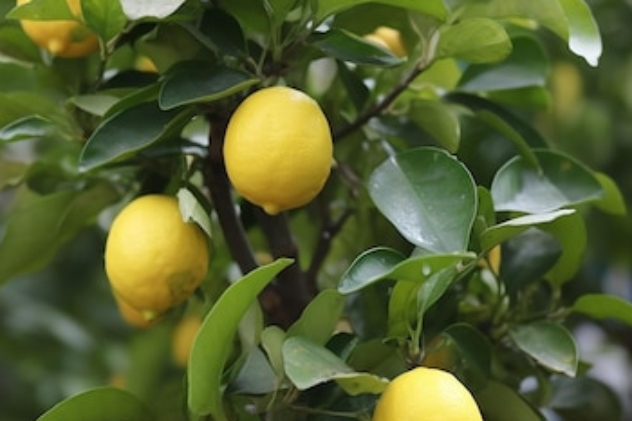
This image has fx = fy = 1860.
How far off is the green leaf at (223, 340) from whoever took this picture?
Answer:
about 100.4 cm
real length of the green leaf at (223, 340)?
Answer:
about 9.6 cm
